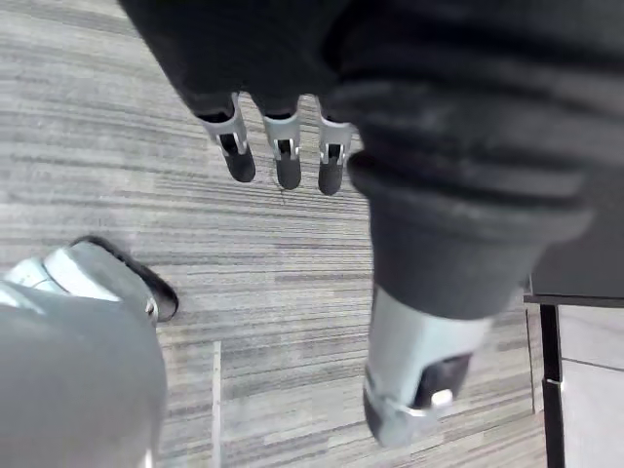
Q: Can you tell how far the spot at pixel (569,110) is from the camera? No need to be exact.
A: 4 centimeters
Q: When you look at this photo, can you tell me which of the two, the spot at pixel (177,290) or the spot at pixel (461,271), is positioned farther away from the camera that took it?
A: The spot at pixel (177,290)
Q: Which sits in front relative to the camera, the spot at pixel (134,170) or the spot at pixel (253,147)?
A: The spot at pixel (134,170)
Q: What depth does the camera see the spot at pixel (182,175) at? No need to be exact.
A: 52 centimeters
